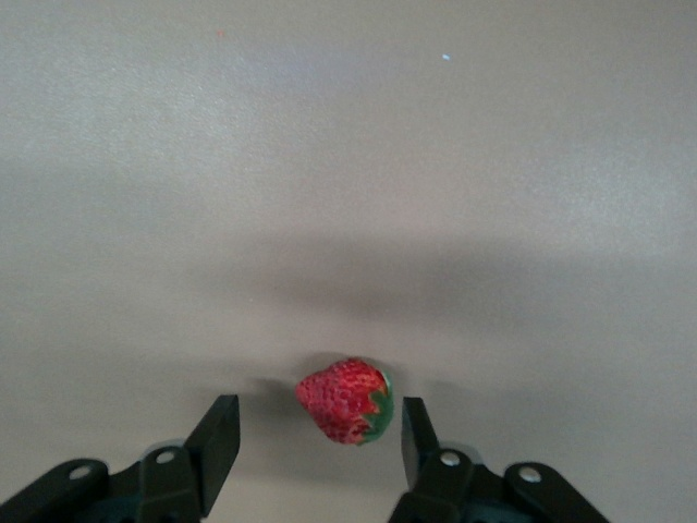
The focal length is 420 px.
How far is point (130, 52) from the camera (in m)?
0.16
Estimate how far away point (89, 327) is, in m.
0.17
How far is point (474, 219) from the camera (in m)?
0.17
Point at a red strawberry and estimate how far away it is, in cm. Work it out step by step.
Pixel: (346, 397)
Opposite edges: (331, 366), (368, 441)
Size in the image = sqrt((368 - 331)**2 + (441 - 366)**2) = 84 px
True size ~ 3.1 cm
Depth = focal length * true size / size in the image = 420 * 3.1 / 84 = 15.5 cm
